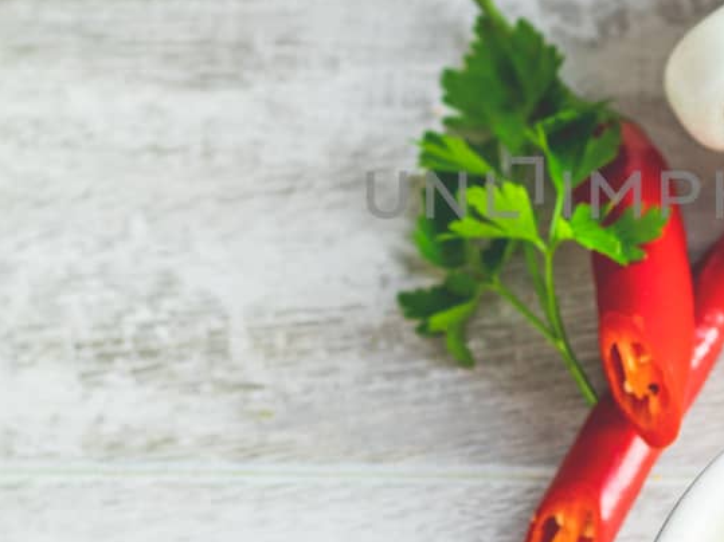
- line length the parsley sprig @ (500, 195) to the red chili pepper @ (619, 446): 5 cm
- width of the parsley sprig @ (500, 195) in scene: 5 cm
